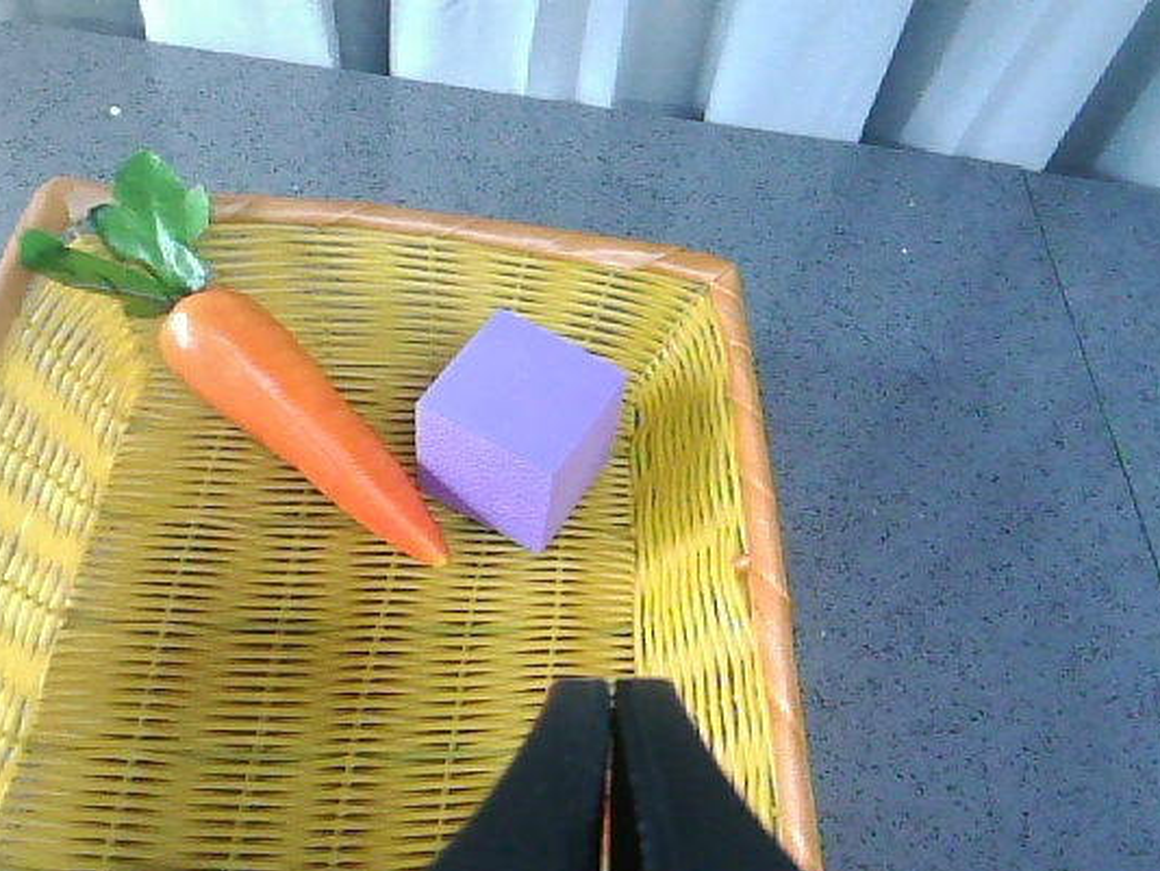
Question: Report the depth value at the yellow basket.
Answer: It's about 37.8 cm away.

Question: Set the gripper width for the purple cube: how wide is it?
Answer: About 7.7 cm, judging by the image.

